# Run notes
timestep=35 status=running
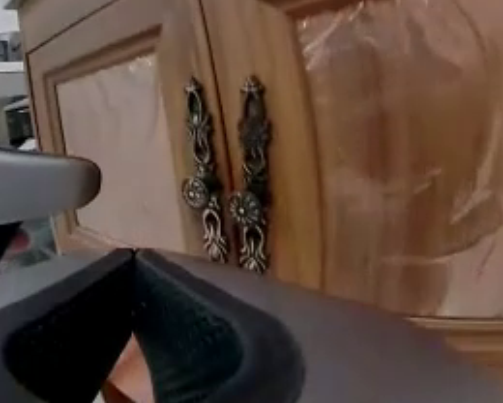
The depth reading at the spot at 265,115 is 17.0 centimetres.
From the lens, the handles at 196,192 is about 20.6 centimetres away.
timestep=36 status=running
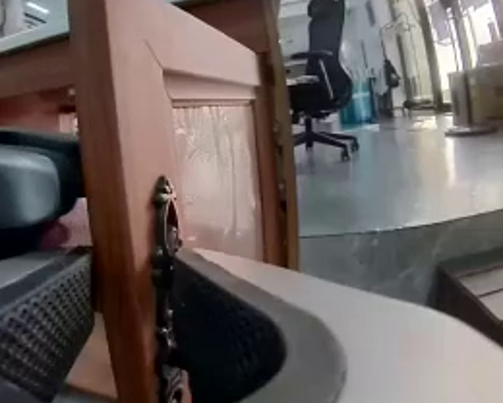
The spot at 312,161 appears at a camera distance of 189.4 centimetres.
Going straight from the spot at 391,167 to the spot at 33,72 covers 156.6 centimetres.
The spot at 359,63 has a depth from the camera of 563.8 centimetres.
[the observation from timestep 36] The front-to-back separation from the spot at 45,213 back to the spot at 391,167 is 143.8 centimetres.
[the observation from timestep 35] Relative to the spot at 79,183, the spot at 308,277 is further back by 8.8 centimetres.
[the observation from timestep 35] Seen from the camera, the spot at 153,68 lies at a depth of 20.2 centimetres.
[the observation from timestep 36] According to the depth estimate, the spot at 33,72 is 31.5 centimetres from the camera.
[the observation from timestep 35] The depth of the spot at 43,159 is 10.1 centimetres.
